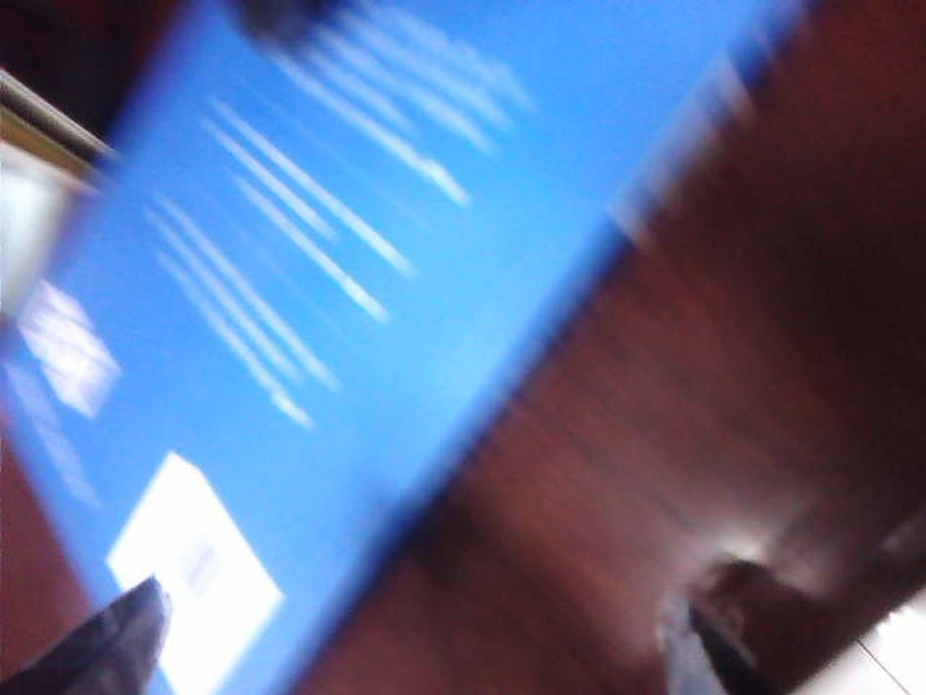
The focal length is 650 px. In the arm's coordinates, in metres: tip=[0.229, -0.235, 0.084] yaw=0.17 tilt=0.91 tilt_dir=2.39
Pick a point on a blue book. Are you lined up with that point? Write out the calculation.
Blue book: at (363, 290)
Where the gripper would land if lowered straight down: (589, 571)
Offset right in the picture ≈ -0.055 m
Offset up in the picture ≈ 0.065 m
Picture right, in the arm's axes = (cos(yaw), sin(yaw)) = (cos(0.17), sin(0.17)) = (0.986, 0.169)
Picture up, in the arm's axes = (-sin(yaw), cos(yaw)) = (-0.169, 0.986)
Move = offset right × picture right + offset up × picture up = -0.055 × (0.986, 0.169) + 0.065 × (-0.169, 0.986) = (-0.065, 0.055) m
Target = tip + move = (0.229, -0.235) + (-0.065, 0.055) = (0.164, -0.180) m
Length of the move = √((-0.065)² + 0.055²) = 0.085 m
Lined up (within 0.02 m)? 0.085 ≥ 0.02, so no
